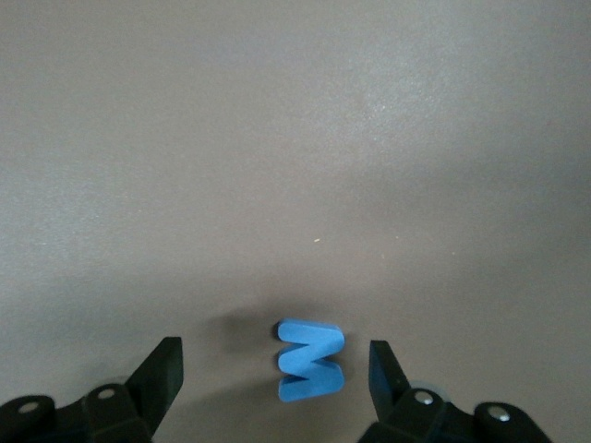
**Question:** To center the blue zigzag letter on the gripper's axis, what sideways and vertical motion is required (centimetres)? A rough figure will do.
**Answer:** Right 2 cm, then down 1 cm

